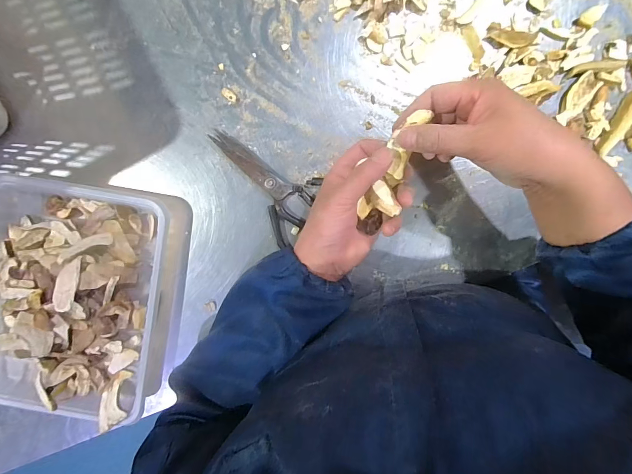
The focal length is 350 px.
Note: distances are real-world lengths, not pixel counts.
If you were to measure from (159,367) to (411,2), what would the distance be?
1.668 ft

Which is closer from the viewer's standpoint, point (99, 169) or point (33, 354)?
point (33, 354)

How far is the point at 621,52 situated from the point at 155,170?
52.5 cm

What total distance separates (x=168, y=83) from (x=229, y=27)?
9.3cm

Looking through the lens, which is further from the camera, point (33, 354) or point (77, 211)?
point (77, 211)

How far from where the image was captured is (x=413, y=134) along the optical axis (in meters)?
0.283

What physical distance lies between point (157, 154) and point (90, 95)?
0.335 feet

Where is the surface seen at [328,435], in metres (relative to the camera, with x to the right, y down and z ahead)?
(0.007, 0.108, 0.193)

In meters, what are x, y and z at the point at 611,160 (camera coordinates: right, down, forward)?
(0.321, -0.084, 0.376)

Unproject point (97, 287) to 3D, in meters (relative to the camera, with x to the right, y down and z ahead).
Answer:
(-0.235, 0.054, 0.374)

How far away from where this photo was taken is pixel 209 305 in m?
0.411

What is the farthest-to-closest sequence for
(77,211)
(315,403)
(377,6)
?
(77,211)
(377,6)
(315,403)

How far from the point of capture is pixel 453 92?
10.95 inches

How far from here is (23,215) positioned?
398 millimetres

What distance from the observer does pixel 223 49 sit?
0.381 metres

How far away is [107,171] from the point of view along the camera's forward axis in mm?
399

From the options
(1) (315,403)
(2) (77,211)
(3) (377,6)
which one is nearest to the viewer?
(1) (315,403)

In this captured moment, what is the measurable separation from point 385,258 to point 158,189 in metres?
0.274

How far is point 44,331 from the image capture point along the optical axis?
36.3cm

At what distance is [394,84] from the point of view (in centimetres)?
37.9

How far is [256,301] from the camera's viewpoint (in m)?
0.339

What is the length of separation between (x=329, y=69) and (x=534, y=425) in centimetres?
35.9

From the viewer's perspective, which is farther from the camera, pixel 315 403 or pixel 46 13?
pixel 46 13
